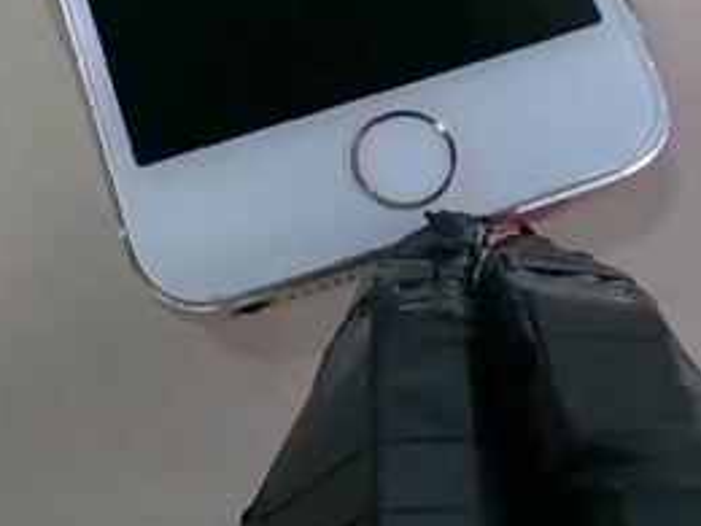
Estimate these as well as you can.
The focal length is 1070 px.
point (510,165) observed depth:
4.8 inches.
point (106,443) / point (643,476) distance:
2.9 inches.
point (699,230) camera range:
4.9 inches.
